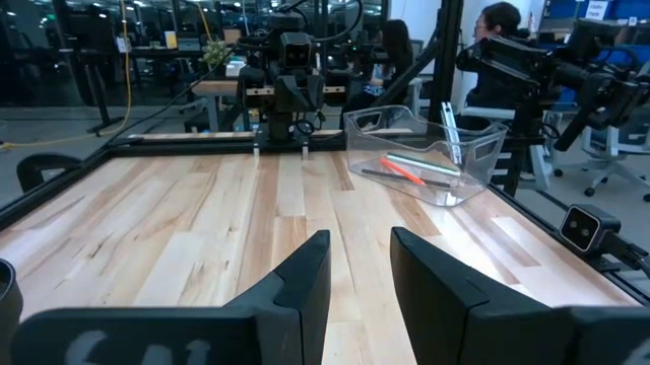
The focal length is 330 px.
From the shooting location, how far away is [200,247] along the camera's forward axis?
1.328ft

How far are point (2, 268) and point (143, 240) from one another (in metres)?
0.20

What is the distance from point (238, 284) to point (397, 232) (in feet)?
0.93

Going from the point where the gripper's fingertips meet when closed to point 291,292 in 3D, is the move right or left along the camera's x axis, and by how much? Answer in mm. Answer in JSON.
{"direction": "left", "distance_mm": 17}

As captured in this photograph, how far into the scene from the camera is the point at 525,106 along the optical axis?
782 mm

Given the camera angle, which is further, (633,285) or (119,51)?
(119,51)

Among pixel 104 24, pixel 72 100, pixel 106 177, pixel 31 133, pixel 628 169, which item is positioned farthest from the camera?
pixel 72 100

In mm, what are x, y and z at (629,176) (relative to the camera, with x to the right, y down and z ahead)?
(2370, -67, 2565)

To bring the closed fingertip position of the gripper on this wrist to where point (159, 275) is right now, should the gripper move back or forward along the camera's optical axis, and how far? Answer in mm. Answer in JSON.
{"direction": "forward", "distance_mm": 248}

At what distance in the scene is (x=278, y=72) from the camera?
553 mm

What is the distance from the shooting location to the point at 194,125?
8.383ft

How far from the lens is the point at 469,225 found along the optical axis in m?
0.46

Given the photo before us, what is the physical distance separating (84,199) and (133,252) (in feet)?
0.70

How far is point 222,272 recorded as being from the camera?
36.4 cm

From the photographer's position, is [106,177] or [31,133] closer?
[106,177]

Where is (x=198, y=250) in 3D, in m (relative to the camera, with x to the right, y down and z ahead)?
(-0.158, 0.080, 0.400)

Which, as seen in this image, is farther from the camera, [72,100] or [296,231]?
[72,100]

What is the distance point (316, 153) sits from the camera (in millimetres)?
744

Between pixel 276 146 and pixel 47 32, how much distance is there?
5.13 m

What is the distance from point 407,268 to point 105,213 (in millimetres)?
528

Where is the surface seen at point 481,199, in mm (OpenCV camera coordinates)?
(251, 23, 536)

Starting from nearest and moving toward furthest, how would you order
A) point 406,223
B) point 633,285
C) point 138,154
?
1. point 633,285
2. point 406,223
3. point 138,154

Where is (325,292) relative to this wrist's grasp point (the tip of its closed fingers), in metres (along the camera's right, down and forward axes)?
(-0.011, 0.009, -0.023)

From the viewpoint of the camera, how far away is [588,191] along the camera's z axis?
2.51 m

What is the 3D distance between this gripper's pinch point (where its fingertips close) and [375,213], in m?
0.39

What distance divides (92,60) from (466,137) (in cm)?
437.2

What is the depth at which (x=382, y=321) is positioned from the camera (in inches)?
11.80
